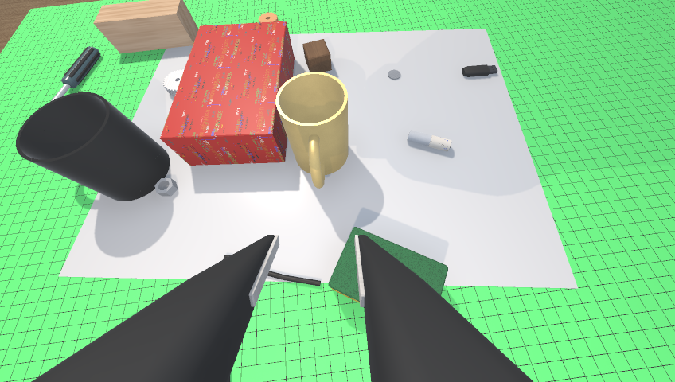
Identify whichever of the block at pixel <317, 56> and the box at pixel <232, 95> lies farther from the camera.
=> the block
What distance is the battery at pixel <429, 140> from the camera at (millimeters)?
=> around 299 mm
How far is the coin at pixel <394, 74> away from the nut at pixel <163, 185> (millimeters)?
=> around 341 mm
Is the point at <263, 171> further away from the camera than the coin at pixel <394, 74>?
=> no
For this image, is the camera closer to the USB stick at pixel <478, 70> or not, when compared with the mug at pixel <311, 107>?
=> no
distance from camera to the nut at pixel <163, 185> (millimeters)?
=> around 299 mm
